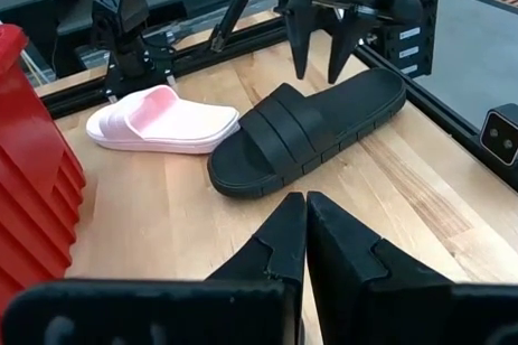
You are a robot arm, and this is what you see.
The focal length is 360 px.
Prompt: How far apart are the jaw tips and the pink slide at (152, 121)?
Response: 45 cm.

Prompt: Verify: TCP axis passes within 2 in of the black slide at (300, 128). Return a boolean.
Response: False

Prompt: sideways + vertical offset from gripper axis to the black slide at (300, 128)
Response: Right: 2 cm, then down: 6 cm.

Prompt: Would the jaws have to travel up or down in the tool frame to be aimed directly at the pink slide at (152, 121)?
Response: Down.

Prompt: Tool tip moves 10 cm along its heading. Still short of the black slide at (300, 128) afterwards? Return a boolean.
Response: True

